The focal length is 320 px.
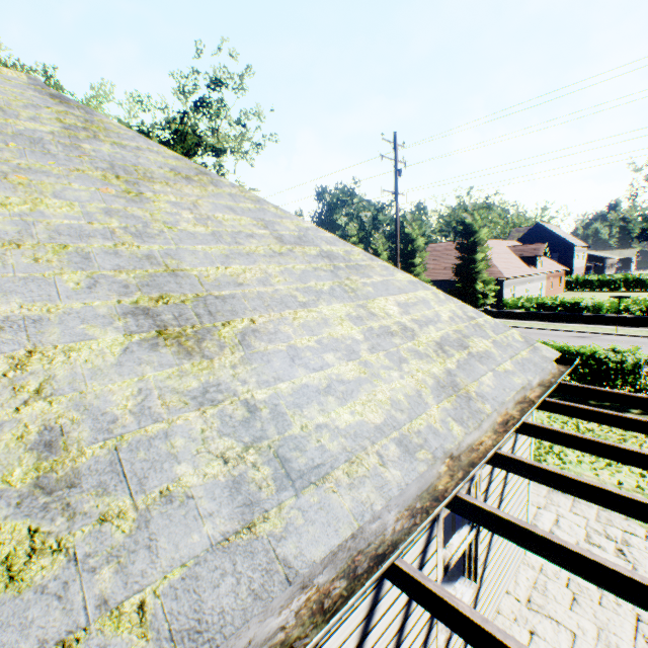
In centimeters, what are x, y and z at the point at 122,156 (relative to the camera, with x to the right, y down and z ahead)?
(-249, -207, 399)

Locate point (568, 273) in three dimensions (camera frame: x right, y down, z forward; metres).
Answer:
(39.83, -8.16, 52.78)

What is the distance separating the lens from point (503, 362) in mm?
4027

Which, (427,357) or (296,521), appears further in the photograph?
(427,357)

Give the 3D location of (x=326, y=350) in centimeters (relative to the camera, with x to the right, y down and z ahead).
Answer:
(2, 24, 285)

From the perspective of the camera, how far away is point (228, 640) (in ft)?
4.60

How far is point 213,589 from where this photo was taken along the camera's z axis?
1.40 meters

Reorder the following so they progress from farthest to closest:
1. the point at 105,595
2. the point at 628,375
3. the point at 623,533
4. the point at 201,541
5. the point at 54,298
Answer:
the point at 628,375 > the point at 623,533 > the point at 54,298 > the point at 201,541 > the point at 105,595

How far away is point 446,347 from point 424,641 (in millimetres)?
2895

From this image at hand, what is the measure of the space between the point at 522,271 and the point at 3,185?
41422 millimetres

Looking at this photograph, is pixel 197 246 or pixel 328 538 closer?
pixel 328 538

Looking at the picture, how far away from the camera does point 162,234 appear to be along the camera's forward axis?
3.14m

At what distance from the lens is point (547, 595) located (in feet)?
15.8

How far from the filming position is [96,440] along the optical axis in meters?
1.64

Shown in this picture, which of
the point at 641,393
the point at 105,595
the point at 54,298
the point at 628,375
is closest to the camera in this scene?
the point at 105,595

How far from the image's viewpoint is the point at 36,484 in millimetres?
1421

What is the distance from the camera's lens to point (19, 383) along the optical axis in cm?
169

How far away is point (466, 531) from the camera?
12.7 feet

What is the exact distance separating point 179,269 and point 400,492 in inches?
99.4

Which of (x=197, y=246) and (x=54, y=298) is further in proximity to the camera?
(x=197, y=246)

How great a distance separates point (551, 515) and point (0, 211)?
9.14m

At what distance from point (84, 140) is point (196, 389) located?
3.83 meters

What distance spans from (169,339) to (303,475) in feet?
4.23
